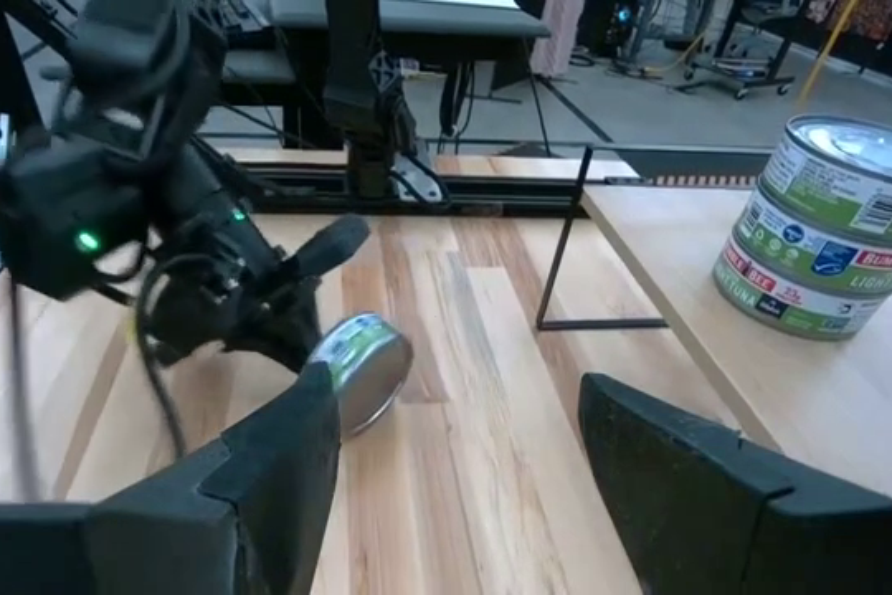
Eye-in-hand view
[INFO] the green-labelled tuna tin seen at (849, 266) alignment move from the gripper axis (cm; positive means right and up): 20.5, -2.0
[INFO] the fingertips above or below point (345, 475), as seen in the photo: above
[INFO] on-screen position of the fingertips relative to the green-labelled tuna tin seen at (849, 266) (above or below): below
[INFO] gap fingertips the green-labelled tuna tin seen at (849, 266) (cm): 26.0
